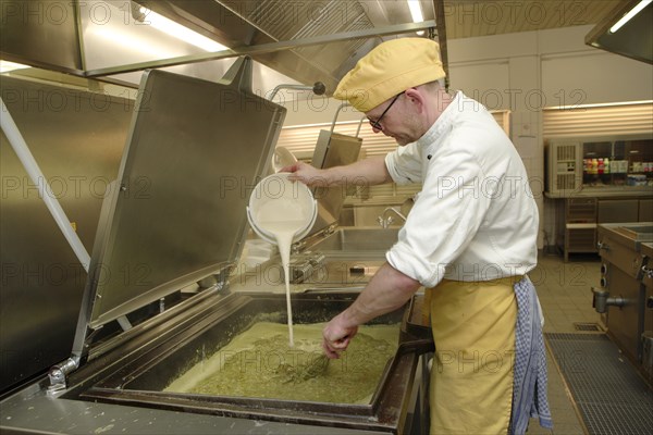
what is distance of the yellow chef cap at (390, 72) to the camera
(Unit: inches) 53.4 in
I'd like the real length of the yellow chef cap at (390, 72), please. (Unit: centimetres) 28.5 cm
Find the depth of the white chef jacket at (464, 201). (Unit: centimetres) 124.8 cm
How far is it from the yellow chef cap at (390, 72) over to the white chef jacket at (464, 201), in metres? 0.370 m
